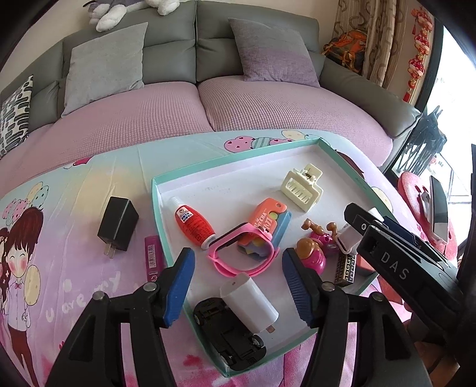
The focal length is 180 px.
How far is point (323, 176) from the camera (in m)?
0.28
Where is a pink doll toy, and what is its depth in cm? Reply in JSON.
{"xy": [312, 253], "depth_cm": 15.6}
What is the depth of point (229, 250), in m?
0.19
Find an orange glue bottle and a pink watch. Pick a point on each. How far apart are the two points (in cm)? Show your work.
Orange glue bottle: pixel (193, 223), depth ≈ 18.7 cm
Pink watch: pixel (241, 253), depth ≈ 19.1 cm
Offset in the image plane ≈ 5.9 cm
Depth offset = 19.1 - 18.7 = 0.4 cm
Straight-line distance = √(offset in the image plane² + depth offset²) = √(5.9² + 0.4²) = 5.9 cm
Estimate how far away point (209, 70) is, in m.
0.68
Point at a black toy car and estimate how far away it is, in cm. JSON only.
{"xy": [229, 333], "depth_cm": 12.1}
